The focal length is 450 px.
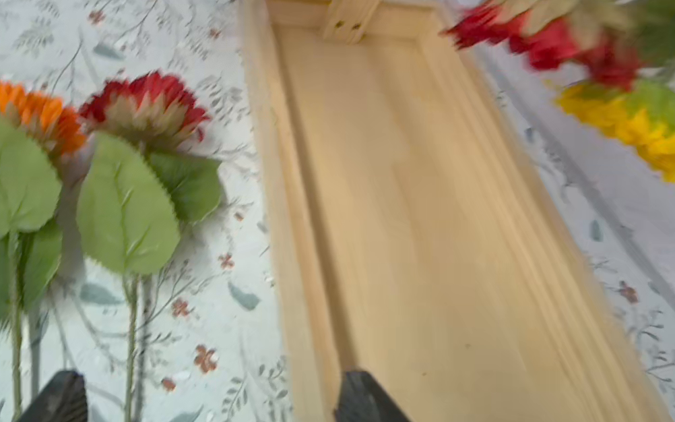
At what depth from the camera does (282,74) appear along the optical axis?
470 mm

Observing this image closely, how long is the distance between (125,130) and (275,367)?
0.194 metres

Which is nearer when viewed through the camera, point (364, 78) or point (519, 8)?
point (519, 8)

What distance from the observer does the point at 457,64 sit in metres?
0.525

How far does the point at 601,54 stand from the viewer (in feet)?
0.907

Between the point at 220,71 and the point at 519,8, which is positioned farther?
the point at 220,71

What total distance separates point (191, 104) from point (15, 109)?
13.4 centimetres

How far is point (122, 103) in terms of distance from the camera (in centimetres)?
30.7

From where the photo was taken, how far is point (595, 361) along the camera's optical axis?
42.7 centimetres

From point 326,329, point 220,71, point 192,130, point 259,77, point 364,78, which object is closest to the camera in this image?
point 326,329

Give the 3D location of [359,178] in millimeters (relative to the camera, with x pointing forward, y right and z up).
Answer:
(447, 17, 30)

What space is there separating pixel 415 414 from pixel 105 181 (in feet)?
0.872

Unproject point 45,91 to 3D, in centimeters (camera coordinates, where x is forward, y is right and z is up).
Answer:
(34.6, -25.8, 9.8)

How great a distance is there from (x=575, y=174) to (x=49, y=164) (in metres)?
0.566

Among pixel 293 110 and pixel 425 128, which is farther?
pixel 425 128

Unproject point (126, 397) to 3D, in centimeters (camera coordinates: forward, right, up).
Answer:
(27.6, -13.1, -10.9)

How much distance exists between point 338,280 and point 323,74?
21.8cm

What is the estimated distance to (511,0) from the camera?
263 mm

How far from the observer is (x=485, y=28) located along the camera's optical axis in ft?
0.863

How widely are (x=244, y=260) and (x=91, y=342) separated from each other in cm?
12.6

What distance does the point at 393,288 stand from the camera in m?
0.407

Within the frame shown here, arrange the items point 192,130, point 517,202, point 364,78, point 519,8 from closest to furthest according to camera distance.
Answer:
point 519,8, point 192,130, point 517,202, point 364,78

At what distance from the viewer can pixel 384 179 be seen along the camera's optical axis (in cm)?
46.0
